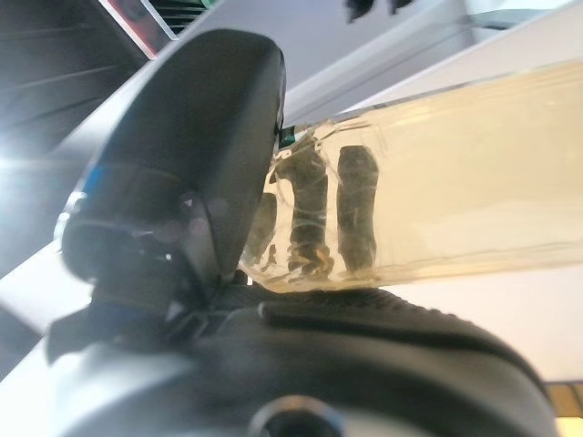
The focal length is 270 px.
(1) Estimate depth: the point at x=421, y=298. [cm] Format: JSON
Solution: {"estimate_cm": 44.8}
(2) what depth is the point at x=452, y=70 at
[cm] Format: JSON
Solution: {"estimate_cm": 27.0}
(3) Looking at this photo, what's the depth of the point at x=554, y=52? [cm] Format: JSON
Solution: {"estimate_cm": 23.9}
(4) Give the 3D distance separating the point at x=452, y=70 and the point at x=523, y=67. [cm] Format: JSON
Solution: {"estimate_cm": 6.0}
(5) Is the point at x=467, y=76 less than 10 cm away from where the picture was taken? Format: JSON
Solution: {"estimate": false}
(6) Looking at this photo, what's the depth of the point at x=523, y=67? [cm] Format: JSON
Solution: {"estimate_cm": 25.3}
